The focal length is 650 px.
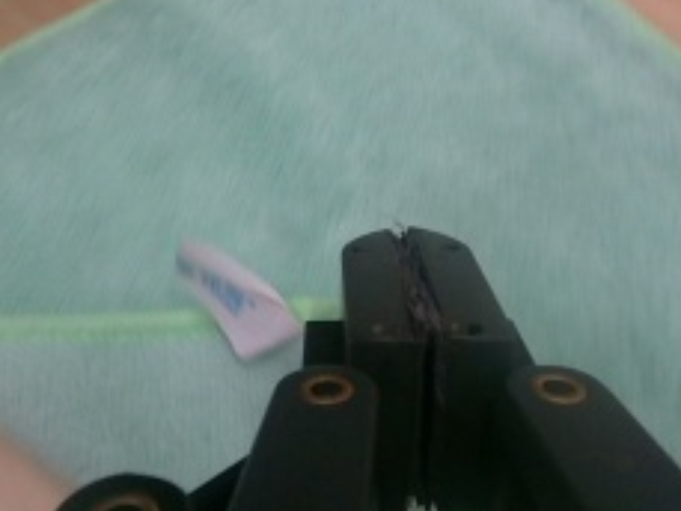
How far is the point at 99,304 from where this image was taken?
17.7 centimetres

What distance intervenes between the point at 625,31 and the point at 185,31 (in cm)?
14.4

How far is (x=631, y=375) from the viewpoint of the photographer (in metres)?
0.155

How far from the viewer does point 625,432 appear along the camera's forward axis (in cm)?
6.5

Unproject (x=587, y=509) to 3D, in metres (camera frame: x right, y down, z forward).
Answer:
(0.021, 0.021, 0.054)

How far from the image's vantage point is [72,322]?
176 millimetres

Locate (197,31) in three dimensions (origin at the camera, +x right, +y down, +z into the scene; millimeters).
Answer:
(-49, -77, 219)

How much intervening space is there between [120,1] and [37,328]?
0.123 metres

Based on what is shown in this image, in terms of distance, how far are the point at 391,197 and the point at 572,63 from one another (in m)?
0.073

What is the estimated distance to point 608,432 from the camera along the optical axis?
65 millimetres

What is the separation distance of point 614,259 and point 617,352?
0.99 inches

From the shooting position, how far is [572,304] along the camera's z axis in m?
0.164

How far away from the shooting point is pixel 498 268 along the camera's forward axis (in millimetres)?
170

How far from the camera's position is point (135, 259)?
18.2 centimetres

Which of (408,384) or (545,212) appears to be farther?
(545,212)

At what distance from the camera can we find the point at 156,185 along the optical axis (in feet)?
0.632

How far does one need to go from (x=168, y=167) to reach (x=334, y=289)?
6.6 centimetres

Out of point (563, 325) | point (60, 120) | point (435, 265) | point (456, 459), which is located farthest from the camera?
point (60, 120)

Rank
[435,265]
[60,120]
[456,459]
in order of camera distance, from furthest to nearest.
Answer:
[60,120], [435,265], [456,459]

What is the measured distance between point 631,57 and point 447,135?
6.3cm

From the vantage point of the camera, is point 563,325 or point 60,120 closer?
point 563,325

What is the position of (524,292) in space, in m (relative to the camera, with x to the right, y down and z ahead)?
(0.048, 0.010, 0.167)

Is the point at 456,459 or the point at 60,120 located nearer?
the point at 456,459
